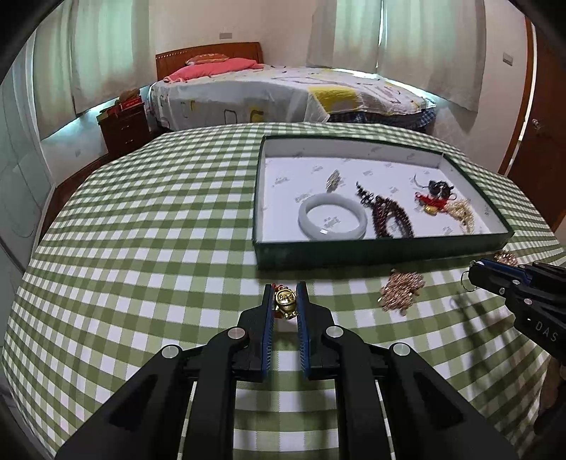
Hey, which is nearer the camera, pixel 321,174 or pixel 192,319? pixel 192,319
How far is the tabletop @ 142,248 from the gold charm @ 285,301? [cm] 16.6
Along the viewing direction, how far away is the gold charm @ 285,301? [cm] 12.0
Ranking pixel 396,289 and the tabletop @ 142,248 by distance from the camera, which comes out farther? tabletop @ 142,248
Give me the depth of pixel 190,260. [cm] 18.2
